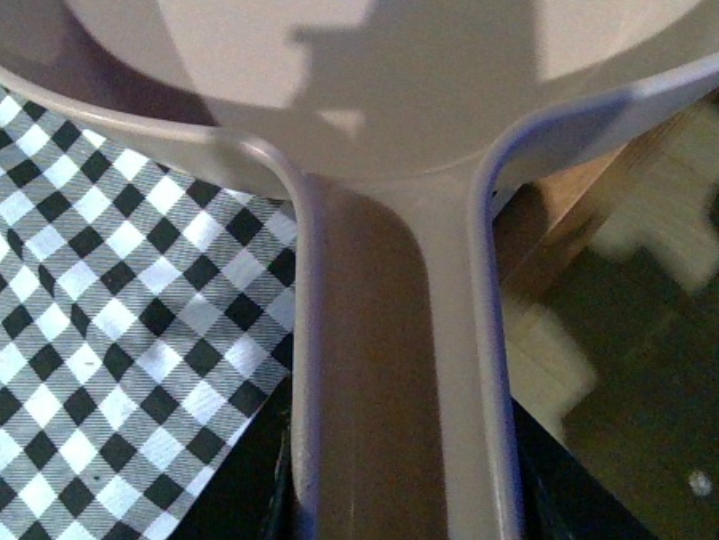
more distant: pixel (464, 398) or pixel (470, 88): Pixel (470, 88)
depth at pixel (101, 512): 0.204 meters
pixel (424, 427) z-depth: 0.091 meters
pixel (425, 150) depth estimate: 0.160 meters
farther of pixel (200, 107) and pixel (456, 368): Pixel (200, 107)
